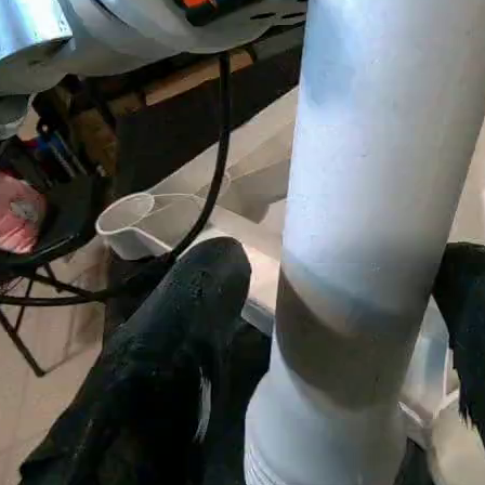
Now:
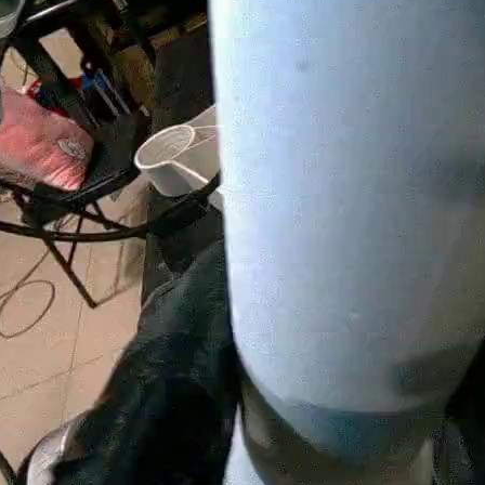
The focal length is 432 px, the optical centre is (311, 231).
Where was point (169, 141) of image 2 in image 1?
[129, 208]
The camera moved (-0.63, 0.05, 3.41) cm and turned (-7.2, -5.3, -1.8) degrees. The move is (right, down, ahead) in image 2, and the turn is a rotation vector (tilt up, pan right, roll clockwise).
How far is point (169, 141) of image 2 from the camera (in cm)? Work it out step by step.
Same point in image 1: (129, 208)
Lens distortion: small
With the camera's turn undone = (129, 208) rotated by (7.2, 5.3, 1.8) degrees = (174, 150)
Shift in y = 150 - 141 = 9 px, too small to triangulate
Depth ≈ 33.9 cm
